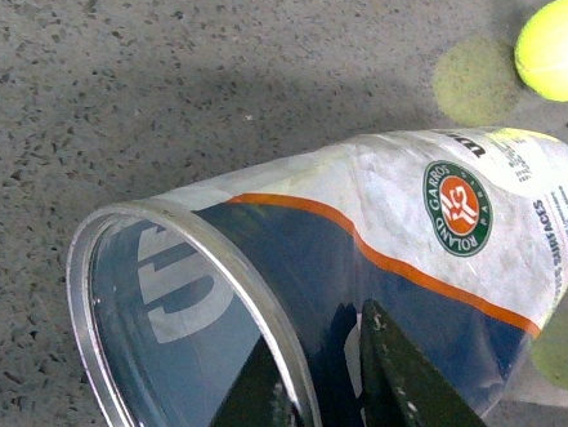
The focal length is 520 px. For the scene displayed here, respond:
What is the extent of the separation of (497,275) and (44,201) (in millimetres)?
124

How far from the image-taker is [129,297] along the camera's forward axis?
131mm

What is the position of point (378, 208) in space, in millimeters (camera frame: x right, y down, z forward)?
(23, -1, 125)

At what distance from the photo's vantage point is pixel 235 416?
69mm

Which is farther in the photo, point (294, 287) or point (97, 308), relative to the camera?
point (97, 308)

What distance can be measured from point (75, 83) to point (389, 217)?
0.091 metres

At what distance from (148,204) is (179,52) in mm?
90

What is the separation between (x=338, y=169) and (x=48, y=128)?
0.075 meters

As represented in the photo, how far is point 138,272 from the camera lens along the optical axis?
5.15 inches

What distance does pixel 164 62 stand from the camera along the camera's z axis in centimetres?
16.0

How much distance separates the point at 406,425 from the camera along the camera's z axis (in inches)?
2.66

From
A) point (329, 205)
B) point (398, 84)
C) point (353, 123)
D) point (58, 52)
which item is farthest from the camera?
point (398, 84)

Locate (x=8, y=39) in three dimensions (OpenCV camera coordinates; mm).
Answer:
(-70, -44, 128)

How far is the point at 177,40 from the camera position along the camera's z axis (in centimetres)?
16.4

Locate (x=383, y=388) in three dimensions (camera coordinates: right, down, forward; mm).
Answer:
(15, 26, 76)

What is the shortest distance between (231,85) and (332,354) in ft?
0.381

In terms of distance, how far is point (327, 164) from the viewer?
125 mm

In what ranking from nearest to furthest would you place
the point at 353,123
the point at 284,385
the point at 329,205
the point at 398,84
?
the point at 284,385, the point at 329,205, the point at 353,123, the point at 398,84

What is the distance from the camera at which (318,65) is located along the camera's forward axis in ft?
0.697

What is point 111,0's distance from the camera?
15.1 cm

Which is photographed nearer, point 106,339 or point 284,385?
point 284,385

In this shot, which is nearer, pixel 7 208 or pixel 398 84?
pixel 7 208

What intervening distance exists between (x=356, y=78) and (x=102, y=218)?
0.154 meters
